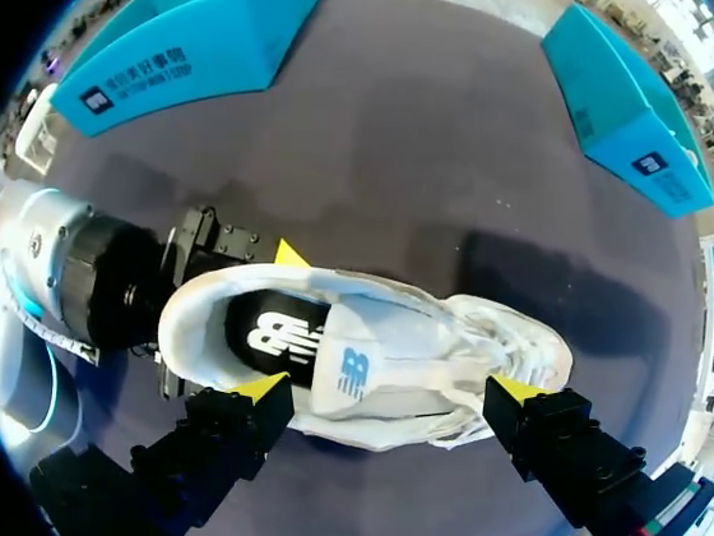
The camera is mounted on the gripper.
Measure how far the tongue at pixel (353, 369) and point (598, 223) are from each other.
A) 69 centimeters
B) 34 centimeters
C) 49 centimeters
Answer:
B
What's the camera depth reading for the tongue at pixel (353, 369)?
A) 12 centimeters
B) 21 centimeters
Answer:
A
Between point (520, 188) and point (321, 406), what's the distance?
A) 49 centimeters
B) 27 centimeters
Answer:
B
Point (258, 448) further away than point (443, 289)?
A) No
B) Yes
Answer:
A
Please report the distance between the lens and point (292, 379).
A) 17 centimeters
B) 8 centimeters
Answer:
A
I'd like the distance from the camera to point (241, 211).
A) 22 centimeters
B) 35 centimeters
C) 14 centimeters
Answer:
A
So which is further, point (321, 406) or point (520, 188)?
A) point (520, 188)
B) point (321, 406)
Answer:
A
